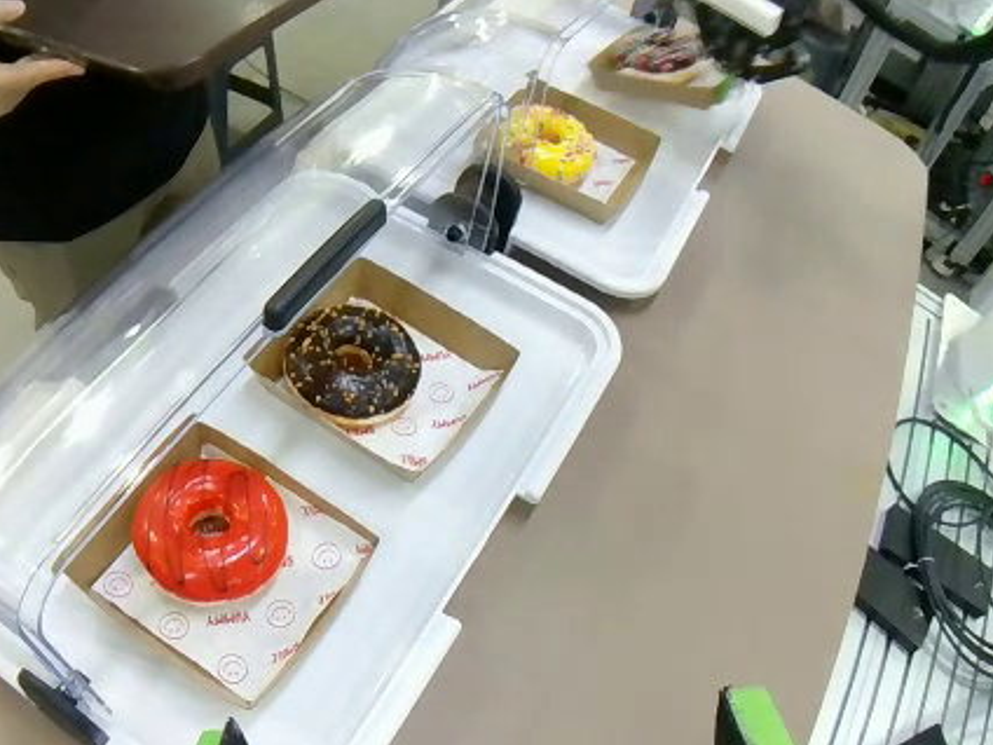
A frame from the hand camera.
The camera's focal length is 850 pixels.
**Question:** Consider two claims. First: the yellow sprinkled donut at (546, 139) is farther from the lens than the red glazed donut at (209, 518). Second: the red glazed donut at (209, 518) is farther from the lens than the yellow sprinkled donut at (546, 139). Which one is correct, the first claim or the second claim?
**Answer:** the first claim

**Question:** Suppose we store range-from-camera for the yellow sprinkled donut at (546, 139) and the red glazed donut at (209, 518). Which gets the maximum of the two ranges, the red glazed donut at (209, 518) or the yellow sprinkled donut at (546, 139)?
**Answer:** the yellow sprinkled donut

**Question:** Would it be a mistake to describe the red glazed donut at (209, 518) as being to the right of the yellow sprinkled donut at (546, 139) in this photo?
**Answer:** yes

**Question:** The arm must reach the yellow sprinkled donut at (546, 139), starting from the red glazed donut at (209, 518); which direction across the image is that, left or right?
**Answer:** right

